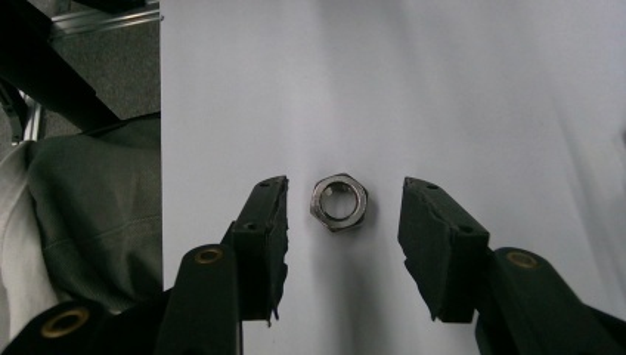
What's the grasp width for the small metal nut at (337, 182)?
approx. 2.2 centimetres
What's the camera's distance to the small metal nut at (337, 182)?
approx. 12.4 centimetres
